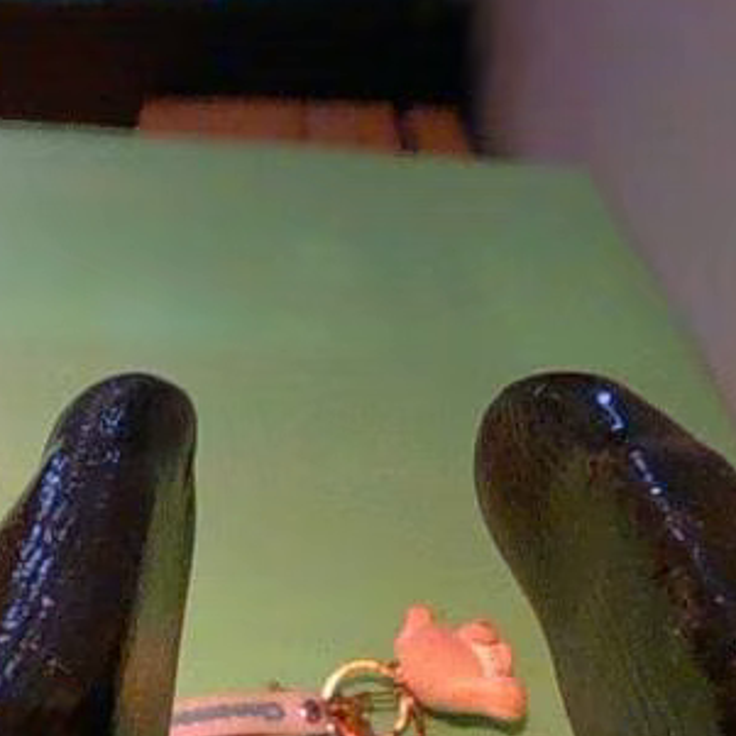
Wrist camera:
Prompt: Please report the distance between the lens and the pink charm at 458,668. [inches]
Response: Around 11.8 inches

Prompt: From this photo, how wide is the pink charm at 458,668 (inches)?
Response: Around 1.5 inches

